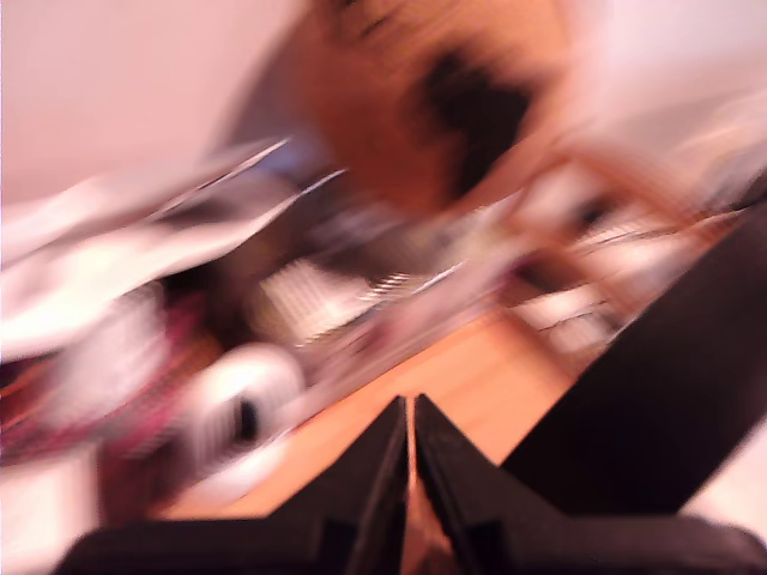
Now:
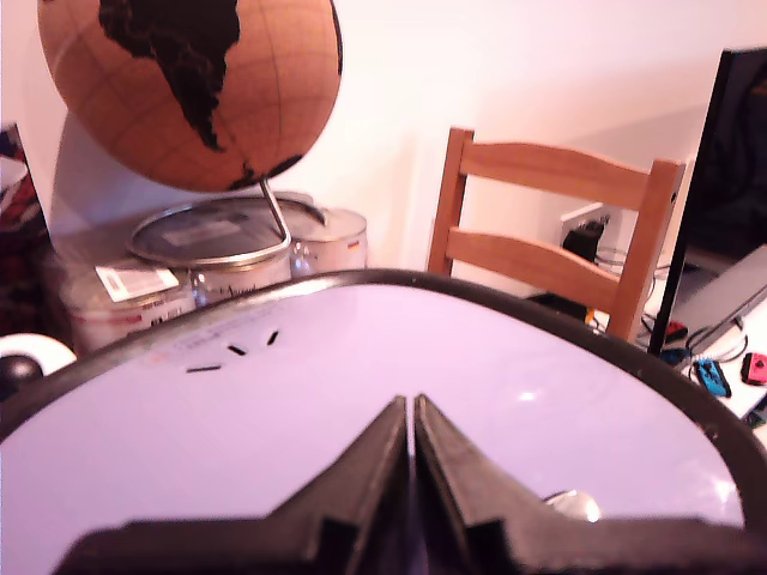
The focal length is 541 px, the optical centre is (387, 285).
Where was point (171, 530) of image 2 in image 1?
on the gripper
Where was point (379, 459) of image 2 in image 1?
on the gripper
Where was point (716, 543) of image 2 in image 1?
on the gripper
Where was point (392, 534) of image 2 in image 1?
on the gripper
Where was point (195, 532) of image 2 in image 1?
on the gripper
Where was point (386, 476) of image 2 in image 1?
on the gripper
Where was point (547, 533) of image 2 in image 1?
on the gripper
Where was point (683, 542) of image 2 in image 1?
on the gripper
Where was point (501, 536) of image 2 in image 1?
on the gripper
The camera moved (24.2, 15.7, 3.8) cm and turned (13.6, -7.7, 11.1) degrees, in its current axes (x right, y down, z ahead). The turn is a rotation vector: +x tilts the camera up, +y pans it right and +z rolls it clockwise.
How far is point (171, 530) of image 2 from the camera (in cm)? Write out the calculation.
Match in image 1: it moves with the camera, so can't triangulate
Depth: about 5.8 cm
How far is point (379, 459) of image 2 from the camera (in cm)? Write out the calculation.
Match in image 1: it moves with the camera, so can't triangulate
Depth: about 9.7 cm
